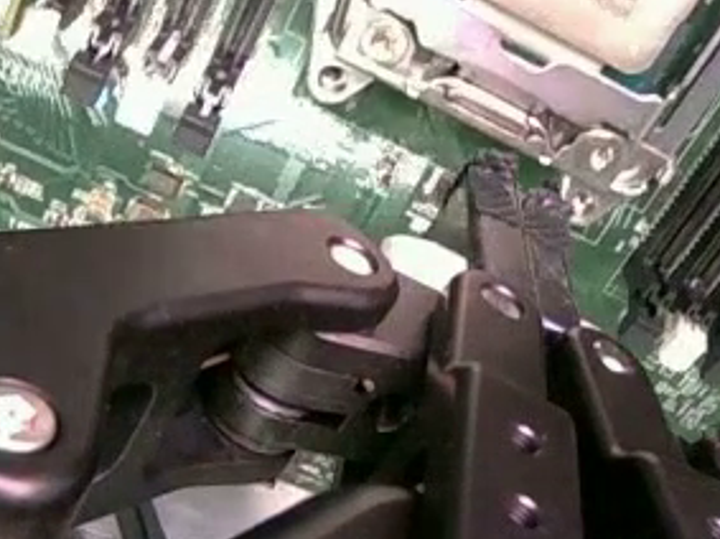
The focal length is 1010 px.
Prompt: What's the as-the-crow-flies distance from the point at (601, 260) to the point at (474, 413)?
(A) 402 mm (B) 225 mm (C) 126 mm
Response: C

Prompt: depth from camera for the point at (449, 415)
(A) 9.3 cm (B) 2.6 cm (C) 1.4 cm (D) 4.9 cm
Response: A

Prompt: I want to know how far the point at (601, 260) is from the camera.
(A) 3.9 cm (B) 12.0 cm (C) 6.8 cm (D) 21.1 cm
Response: D

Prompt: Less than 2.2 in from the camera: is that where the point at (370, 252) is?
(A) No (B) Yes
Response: A

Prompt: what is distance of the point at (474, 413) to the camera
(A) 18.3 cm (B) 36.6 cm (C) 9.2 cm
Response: C

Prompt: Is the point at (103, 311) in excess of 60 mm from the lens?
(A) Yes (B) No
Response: A

